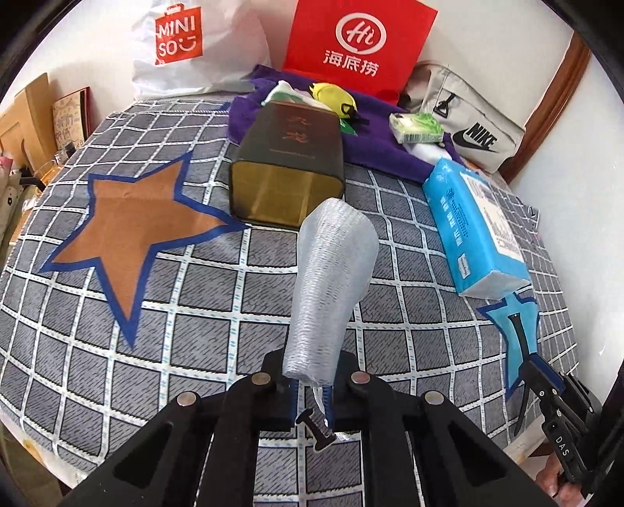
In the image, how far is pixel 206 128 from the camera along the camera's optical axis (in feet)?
0.79

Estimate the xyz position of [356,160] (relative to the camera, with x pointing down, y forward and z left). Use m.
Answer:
(-0.128, 0.254, -0.056)

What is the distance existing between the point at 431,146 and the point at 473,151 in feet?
0.76

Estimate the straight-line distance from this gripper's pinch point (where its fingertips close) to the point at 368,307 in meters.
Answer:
0.06

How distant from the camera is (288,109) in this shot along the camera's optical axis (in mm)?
186

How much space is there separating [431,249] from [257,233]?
6.69 inches

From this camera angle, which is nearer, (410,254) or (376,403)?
(376,403)

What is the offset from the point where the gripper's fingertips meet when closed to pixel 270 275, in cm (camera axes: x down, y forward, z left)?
(-3.2, 3.8, 2.7)

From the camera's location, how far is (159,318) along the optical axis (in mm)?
132

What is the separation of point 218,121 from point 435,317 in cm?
33.3

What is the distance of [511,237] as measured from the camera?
0.629 feet

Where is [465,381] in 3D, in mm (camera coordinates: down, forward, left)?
(97, 161, -138)

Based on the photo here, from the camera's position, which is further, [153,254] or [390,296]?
[390,296]

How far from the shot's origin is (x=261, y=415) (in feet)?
0.21

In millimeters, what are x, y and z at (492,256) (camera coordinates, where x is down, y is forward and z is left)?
(-13, 164, -161)

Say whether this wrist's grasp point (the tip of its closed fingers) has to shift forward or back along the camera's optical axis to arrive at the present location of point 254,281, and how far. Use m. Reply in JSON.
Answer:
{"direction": "forward", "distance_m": 0.033}

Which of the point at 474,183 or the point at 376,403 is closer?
the point at 376,403

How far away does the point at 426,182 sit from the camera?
0.26 m

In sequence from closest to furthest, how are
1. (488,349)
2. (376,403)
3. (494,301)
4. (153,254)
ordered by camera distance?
(376,403)
(153,254)
(488,349)
(494,301)

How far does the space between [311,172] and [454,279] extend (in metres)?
0.17

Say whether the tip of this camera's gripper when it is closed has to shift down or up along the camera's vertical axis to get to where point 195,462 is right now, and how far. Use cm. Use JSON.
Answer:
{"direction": "down", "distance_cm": 1.8}

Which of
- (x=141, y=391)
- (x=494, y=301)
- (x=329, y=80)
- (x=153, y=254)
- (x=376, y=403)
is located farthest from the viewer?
(x=329, y=80)

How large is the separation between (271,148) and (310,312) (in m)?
0.12

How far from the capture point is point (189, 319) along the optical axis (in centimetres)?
13.7

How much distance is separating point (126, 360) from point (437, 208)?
323 mm

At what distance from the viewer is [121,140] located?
20.4 centimetres

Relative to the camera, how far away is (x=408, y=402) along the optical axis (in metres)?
0.07
